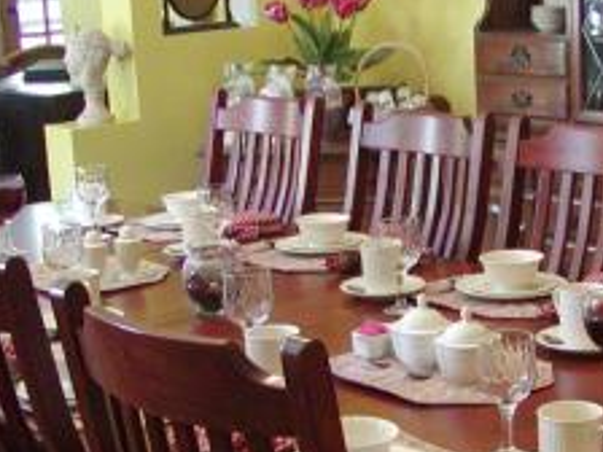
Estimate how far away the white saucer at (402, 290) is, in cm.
248.7
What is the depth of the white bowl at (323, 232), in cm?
280.5
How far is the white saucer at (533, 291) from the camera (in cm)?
244.5
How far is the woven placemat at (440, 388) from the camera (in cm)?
200.6
